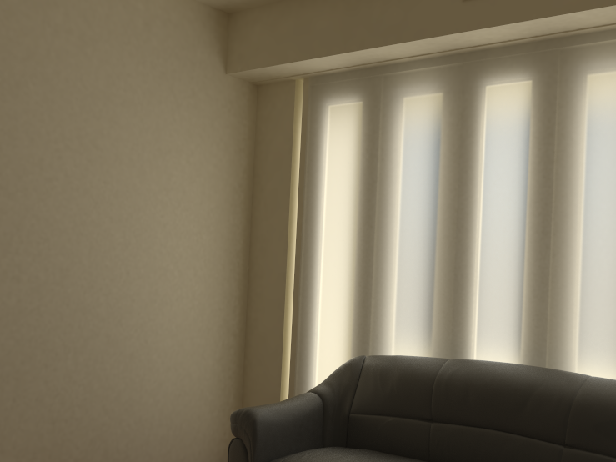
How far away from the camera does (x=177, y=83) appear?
4.64 metres

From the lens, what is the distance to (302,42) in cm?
452

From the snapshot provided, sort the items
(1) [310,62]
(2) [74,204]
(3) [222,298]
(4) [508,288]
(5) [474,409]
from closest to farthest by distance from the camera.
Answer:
(5) [474,409]
(4) [508,288]
(2) [74,204]
(1) [310,62]
(3) [222,298]

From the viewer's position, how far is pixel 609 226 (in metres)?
3.52

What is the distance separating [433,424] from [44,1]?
2.94 meters

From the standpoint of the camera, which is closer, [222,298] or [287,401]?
[287,401]

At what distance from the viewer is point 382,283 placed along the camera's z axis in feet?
14.3

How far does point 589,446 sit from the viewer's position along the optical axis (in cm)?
308

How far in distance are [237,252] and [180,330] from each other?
0.68 meters

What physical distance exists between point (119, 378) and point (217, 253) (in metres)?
1.03

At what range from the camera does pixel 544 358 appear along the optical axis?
12.1 feet

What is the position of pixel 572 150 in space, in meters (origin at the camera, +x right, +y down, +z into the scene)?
(1.33, -0.41, 3.67)

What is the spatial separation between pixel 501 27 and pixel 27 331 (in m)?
2.87

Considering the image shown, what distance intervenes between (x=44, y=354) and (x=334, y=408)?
1.56m

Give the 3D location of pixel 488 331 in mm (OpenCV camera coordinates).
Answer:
(966, 537, 3889)

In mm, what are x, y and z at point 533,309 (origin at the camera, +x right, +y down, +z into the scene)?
(1163, 405, 3736)

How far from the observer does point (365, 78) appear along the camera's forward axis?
4.54 m

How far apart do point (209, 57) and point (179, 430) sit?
2.37m

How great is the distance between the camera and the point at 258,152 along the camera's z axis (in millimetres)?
5117

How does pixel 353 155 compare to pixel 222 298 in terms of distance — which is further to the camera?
pixel 222 298

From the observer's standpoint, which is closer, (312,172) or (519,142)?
(519,142)

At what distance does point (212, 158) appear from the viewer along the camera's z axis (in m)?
4.86

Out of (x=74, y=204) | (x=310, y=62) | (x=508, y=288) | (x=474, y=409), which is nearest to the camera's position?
(x=474, y=409)
